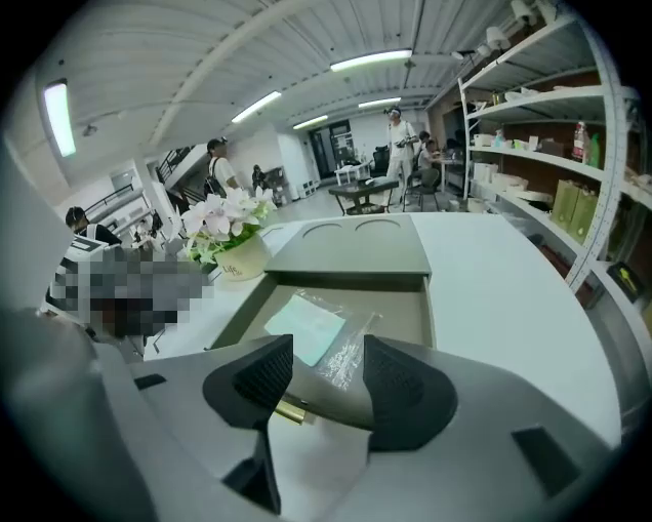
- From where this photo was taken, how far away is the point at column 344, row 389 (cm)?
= 11.5
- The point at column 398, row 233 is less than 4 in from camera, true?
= No
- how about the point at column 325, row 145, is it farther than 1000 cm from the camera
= No
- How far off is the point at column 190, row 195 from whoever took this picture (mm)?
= 4869
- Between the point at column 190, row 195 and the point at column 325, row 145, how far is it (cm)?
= 581.7
